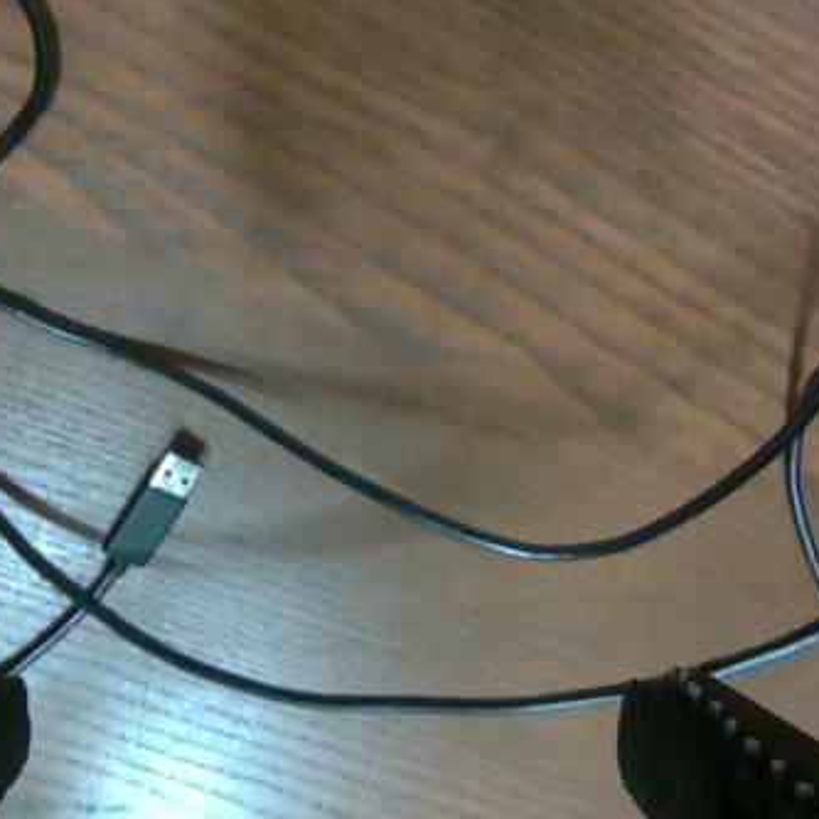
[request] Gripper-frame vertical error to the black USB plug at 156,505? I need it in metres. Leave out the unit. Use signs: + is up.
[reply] -0.054
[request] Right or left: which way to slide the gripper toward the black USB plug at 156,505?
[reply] left
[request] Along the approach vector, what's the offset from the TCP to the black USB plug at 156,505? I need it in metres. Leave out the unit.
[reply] 0.139
